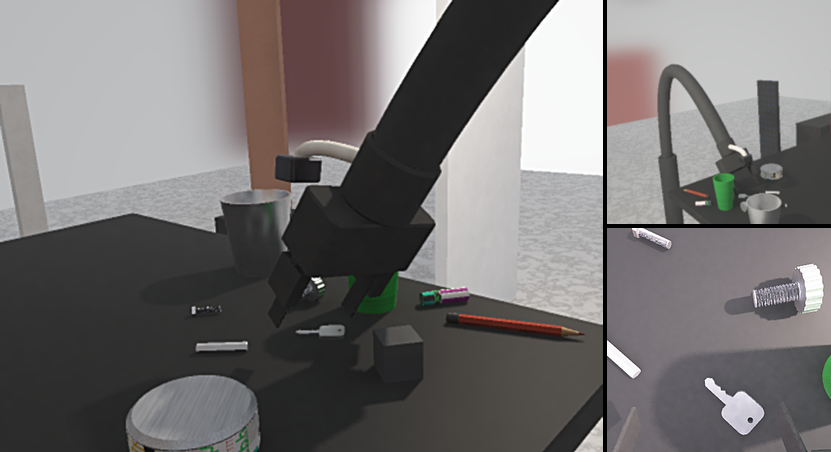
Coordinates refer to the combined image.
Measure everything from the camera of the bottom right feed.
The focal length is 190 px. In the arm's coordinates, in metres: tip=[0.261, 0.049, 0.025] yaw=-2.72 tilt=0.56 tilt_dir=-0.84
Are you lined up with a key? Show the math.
Key: at (738, 407)
Spot straight below the gripper: (715, 403)
Gap right in the picture ≈ 0.017 m
Gap up in the picture ≈ -0.002 m
Picture right, in the arm's axes = (cos(yaw), sin(yaw)) = (cos(-2.72), sin(-2.72)) = (-0.912, -0.409)
Picture up, in the arm's axes = (-sin(yaw), cos(yaw)) = (0.409, -0.912)
Move = gap right · picture right + gap up · picture up = 0.017 · (-0.912, -0.409) + (-0.002) · (0.409, -0.912) = (-0.016, -0.005) m
New position = tip + move = (0.261, 0.049) + (-0.016, -0.005) = (0.245, 0.044) m
Length of the move = √((-0.016)² + (-0.005)²) = 0.017 m
Lined up (within 0.02 m)? 0.017 < 0.02, so yes
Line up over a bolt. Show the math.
Bolt: at (798, 291)
Spot straight below the gripper: (715, 403)
Gap right in the picture ≈ 0.055 m
Gap up in the picture ≈ 0.074 m
Picture right, in the arm's axes = (cos(yaw), sin(yaw)) = (cos(-2.72), sin(-2.72)) = (-0.912, -0.409)
Picture up, in the arm's axes = (-sin(yaw), cos(yaw)) = (0.409, -0.912)
Move = gap right · picture right + gap up · picture up = 0.055 · (-0.912, -0.409) + 0.074 · (0.409, -0.912) = (-0.020, -0.090) m
New position = tip + move = (0.261, 0.049) + (-0.020, -0.090) = (0.241, -0.041) m
Length of the move = √((-0.020)² + (-0.090)²) = 0.092 m
Lined up before the move (within 0.02 m)? 0.092 ≥ 0.02, so no
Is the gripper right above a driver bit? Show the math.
Driver bit: at (614, 354)
Spot straight below the gripper: (715, 403)
Gap right in the picture ≈ -0.074 m
Gap up in the picture ≈ 0.036 m
Picture right, in the arm's axes = (cos(yaw), sin(yaw)) = (cos(-2.72), sin(-2.72)) = (-0.912, -0.409)
Picture up, in the arm's axes = (-sin(yaw), cos(yaw)) = (0.409, -0.912)
Move = gap right · picture right + gap up · picture up = -0.074 · (-0.912, -0.409) + 0.036 · (0.409, -0.912) = (0.082, -0.003) m
New position = tip + move = (0.261, 0.049) + (0.082, -0.003) = (0.343, 0.046) m
Length of the move = √(0.082² + (-0.003)²) = 0.082 m
Lined up (within 0.02 m)? 0.082 ≥ 0.02, so no
